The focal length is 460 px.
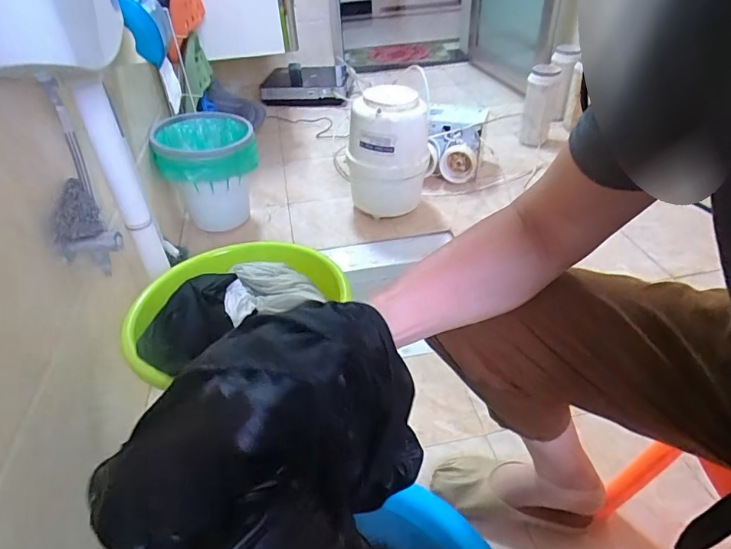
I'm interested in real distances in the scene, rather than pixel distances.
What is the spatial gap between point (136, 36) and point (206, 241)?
54.3cm

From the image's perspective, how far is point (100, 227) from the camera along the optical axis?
687 millimetres

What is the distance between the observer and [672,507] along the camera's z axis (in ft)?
2.29

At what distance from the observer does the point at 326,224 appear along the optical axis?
1.38m

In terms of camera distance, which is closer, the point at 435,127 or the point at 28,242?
the point at 28,242

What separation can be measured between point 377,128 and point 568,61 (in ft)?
3.02

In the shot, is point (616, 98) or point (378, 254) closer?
point (616, 98)

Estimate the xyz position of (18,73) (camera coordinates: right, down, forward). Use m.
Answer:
(-0.429, -0.248, 0.569)

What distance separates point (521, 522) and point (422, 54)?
2.52 metres

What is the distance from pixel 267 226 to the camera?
1377 mm

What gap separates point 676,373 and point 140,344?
0.61 meters

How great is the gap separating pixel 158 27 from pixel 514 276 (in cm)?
92.4

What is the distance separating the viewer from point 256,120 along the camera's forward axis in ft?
5.79

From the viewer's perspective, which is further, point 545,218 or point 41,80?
point 41,80

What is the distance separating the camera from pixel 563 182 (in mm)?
380

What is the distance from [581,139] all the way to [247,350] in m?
0.28

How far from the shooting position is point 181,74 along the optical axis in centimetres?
130.2

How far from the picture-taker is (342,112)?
77.45 inches

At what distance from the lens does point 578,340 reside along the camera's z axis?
44.3 cm

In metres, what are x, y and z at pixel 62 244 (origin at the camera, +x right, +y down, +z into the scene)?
(-0.452, -0.044, 0.686)

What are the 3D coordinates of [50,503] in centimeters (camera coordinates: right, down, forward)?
(-38.5, 27.9, 56.2)

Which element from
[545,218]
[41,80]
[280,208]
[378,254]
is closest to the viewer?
[545,218]

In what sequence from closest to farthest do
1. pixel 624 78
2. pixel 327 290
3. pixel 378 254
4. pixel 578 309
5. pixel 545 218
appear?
pixel 624 78 → pixel 545 218 → pixel 578 309 → pixel 327 290 → pixel 378 254
